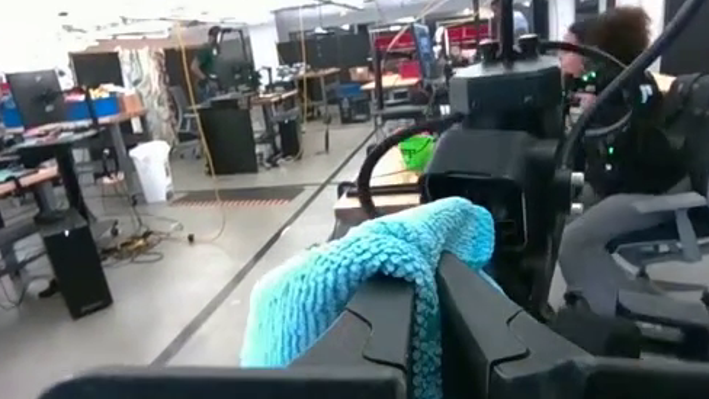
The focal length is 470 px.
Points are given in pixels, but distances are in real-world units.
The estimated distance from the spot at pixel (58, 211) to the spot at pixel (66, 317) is 76 centimeters.
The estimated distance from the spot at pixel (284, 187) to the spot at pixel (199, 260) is 166 centimeters.
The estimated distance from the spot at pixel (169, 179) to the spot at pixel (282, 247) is 227 centimeters.
